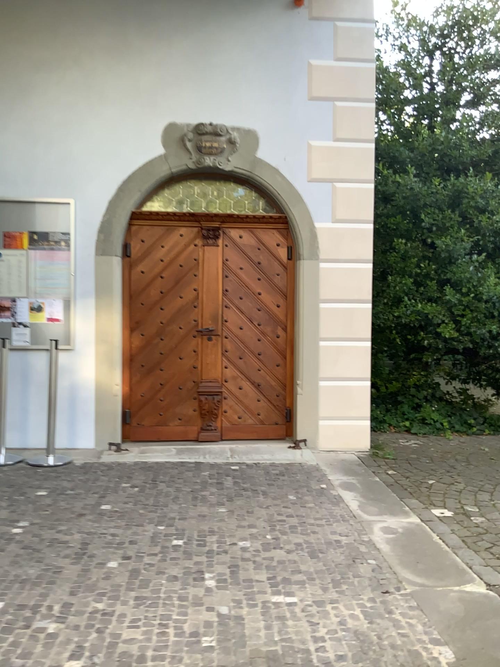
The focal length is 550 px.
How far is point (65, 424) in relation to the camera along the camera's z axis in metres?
4.68

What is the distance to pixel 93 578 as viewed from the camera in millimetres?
2588

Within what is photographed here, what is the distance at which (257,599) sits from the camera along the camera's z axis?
2.45 meters

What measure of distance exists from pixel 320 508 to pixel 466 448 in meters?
1.85

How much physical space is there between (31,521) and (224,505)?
1.17 meters

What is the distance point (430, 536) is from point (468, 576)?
0.46 metres

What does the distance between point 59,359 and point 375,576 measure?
308 cm

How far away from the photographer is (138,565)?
2732mm

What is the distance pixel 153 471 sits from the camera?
4.30m

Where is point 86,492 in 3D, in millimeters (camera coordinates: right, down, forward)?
(-1105, 1127, 3756)

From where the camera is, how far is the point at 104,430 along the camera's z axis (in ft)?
16.0

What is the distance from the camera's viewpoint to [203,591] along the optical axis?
2.50 metres

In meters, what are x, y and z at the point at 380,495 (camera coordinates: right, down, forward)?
(0.93, 1.19, 3.92)

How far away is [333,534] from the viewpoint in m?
3.22

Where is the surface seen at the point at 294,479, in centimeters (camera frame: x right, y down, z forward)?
(35, 117, 422)

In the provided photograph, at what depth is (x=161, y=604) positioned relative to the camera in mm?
2379
